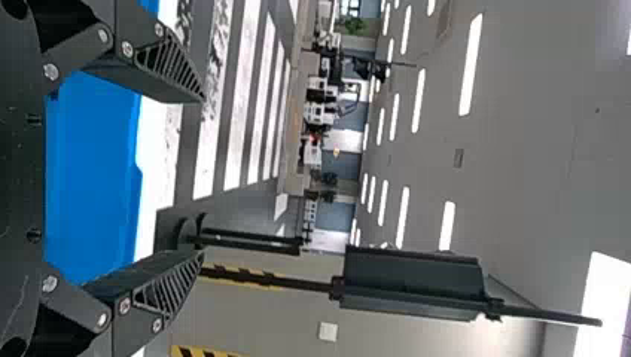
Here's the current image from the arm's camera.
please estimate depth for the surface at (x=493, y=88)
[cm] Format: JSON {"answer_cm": 336.9}
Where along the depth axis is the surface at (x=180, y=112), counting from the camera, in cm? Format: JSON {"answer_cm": 207.9}
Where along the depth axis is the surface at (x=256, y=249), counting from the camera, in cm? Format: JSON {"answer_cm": 236.6}
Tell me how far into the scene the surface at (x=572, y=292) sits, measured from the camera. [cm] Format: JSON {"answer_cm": 203.1}
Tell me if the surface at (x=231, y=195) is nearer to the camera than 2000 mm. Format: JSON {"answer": false}
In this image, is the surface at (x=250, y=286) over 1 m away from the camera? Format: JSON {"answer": true}
